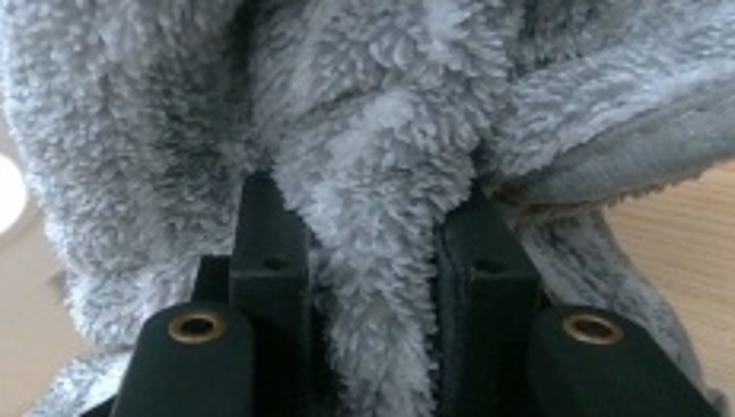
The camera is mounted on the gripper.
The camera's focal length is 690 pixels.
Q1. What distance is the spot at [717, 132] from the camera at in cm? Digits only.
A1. 8.5

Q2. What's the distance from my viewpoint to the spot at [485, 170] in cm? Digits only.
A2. 9.2

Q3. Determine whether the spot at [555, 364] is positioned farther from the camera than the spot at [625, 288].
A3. Nope.

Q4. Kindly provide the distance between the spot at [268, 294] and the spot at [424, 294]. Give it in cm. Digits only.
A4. 2.0

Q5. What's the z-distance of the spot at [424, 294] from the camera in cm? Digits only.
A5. 8.4

